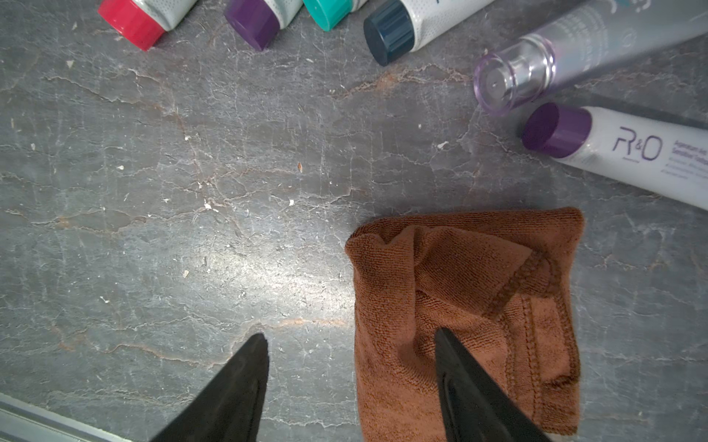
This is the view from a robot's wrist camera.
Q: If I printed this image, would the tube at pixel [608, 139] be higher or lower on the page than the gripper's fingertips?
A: higher
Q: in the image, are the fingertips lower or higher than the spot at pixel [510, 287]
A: lower
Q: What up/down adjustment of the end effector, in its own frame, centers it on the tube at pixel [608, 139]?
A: 0.06m up
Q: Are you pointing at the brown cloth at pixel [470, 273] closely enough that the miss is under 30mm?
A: nope
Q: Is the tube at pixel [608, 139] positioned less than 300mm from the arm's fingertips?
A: yep
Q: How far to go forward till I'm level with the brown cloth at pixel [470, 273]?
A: roughly 0.05m
